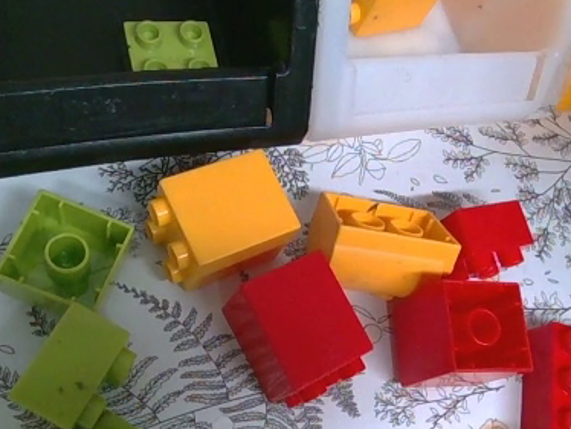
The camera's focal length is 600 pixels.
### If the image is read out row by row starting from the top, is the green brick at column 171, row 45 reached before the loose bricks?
yes

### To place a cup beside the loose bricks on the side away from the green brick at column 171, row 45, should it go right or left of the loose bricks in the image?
right

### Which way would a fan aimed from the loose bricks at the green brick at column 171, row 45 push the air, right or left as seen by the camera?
left

